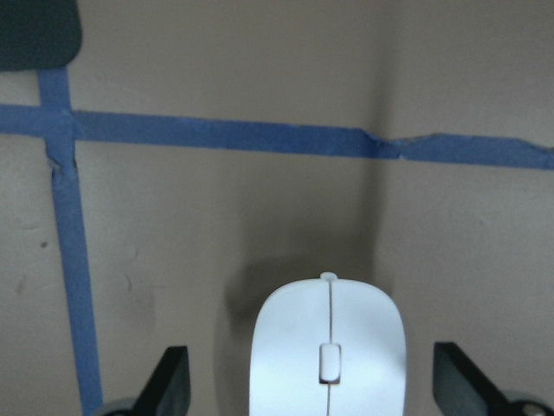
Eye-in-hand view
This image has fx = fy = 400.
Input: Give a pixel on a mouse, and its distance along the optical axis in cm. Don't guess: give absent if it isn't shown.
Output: x=328, y=334, 13.8 centimeters
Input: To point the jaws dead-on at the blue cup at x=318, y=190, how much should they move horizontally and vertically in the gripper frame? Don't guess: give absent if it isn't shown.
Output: absent
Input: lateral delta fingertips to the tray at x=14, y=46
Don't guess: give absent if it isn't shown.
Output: absent
